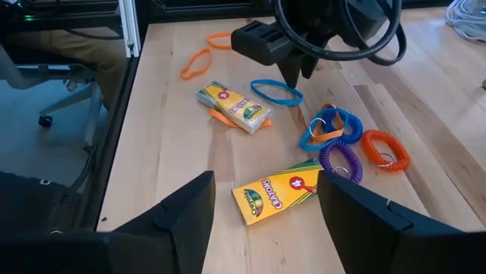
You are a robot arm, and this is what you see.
- Which side edge of the frame is the purple coil farthest from: left or right?
(A) right (B) left
- B
- Is a rightward sweep from the image centre the one that risks meeting the purple coil?
(A) yes (B) no
- A
